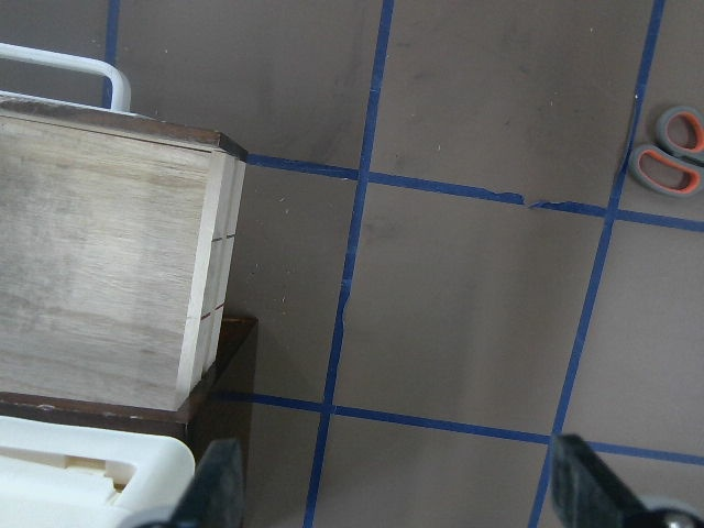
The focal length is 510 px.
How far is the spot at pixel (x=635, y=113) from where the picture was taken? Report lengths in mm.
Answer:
468 mm.
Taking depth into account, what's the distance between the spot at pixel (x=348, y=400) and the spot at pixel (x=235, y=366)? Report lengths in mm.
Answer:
119 mm.
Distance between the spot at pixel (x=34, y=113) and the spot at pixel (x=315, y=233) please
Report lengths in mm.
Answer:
251 mm.
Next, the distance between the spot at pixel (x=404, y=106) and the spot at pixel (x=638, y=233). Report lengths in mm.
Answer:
256 mm.
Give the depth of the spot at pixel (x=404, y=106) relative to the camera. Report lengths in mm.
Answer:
469 mm.
